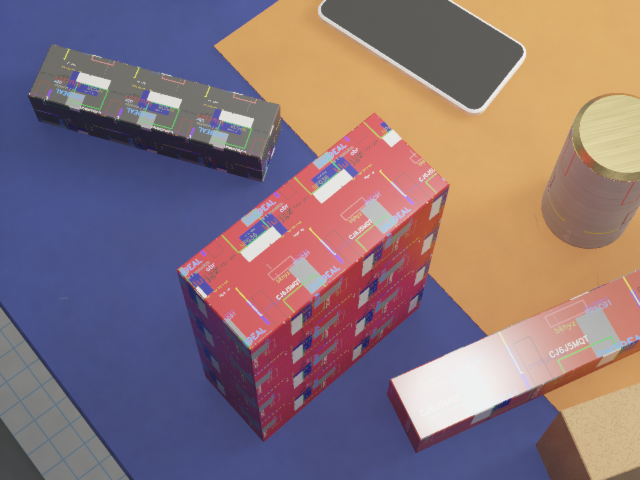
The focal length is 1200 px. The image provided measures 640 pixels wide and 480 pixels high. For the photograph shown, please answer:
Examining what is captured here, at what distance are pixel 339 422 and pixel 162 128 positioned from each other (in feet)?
0.82

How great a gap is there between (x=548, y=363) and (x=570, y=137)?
15.3cm

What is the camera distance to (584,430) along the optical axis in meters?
0.74

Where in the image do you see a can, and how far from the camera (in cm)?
[596,174], 78.4 cm

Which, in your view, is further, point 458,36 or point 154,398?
point 458,36

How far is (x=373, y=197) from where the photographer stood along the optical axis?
67.8cm

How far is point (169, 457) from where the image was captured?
826 mm

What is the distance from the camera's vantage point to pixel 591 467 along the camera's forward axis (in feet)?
2.40

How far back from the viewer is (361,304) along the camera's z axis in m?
0.74

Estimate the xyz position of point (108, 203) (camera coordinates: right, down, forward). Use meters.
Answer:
(-0.159, -0.027, 0.901)

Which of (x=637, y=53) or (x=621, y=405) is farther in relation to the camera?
(x=637, y=53)

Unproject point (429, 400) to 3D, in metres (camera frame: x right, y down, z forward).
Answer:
(0.073, 0.107, 0.803)

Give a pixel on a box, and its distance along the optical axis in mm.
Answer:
(156, 112), 886 mm

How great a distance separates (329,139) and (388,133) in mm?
231

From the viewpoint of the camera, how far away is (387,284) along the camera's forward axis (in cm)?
75.1

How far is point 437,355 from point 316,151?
0.605 feet

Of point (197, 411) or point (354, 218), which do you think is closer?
point (354, 218)

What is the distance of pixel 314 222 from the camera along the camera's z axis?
0.67m

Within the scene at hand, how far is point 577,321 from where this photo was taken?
826mm
